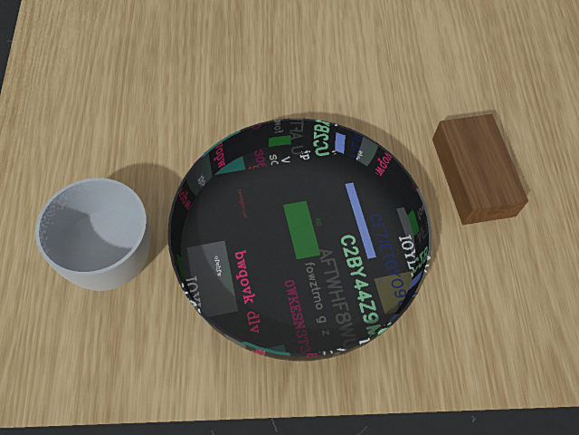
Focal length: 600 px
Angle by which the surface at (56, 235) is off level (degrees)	81
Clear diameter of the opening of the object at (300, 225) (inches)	4
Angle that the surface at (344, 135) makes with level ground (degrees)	85
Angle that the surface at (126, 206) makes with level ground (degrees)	82
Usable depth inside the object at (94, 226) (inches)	1
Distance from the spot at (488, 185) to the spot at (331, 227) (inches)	3
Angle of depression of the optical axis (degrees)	63
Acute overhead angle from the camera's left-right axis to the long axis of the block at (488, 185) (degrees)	79
